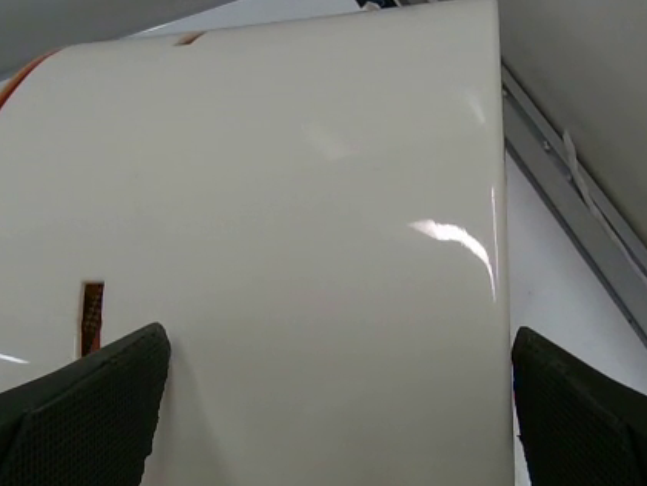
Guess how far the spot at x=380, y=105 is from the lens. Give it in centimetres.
I'd say 15.7 centimetres.

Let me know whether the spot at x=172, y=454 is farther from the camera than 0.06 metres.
Yes.

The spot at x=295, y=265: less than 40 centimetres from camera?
Yes.

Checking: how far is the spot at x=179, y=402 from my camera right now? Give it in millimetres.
Roughly 148 millimetres.

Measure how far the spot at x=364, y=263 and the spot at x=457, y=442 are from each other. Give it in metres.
That's roughly 0.046 metres.

